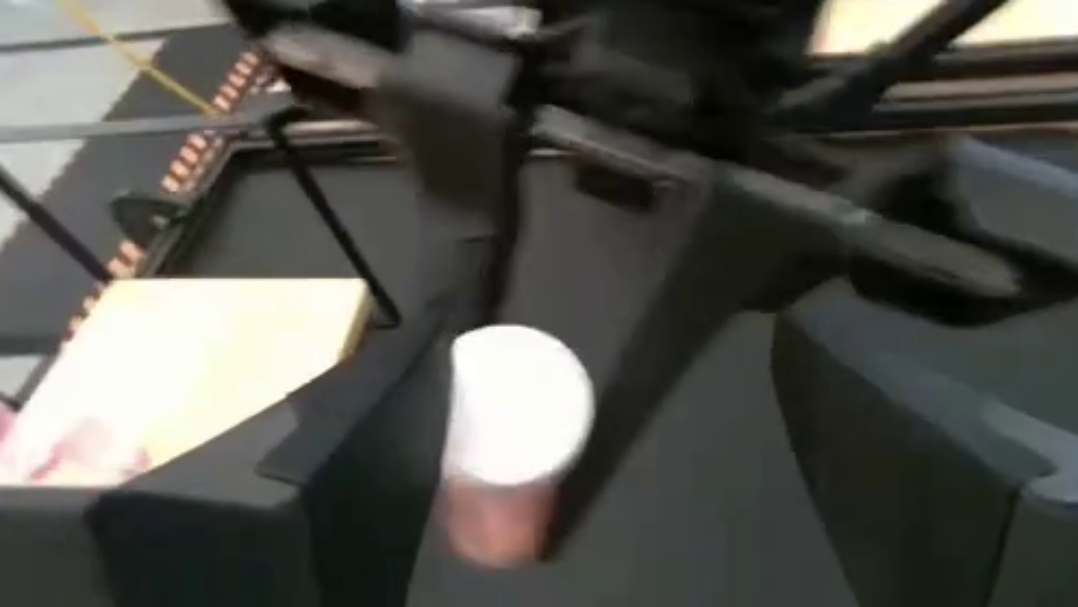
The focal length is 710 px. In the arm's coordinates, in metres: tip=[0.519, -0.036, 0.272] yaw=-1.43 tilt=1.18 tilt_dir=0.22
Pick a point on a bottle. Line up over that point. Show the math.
Bottle: at (505, 447)
Spot straight below the gripper: (635, 416)
Offset right in the picture ≈ -0.017 m
Offset up in the picture ≈ -0.016 m
Picture right, in the arm's axes = (cos(yaw), sin(yaw)) = (cos(-1.43), sin(-1.43)) = (0.140, -0.990)
Picture up, in the arm's axes = (-sin(yaw), cos(yaw)) = (0.990, 0.140)
Move = offset right × picture right + offset up × picture up = -0.017 × (0.140, -0.990) + (-0.016) × (0.990, 0.140) = (-0.018, 0.015) m
New position = tip + move = (0.519, -0.036) + (-0.018, 0.015) = (0.501, -0.021) m
Distance to move = √((-0.018)² + 0.015²) = 0.023 m
Lined up before the move (within 0.02 m)? 0.023 ≥ 0.02, so no
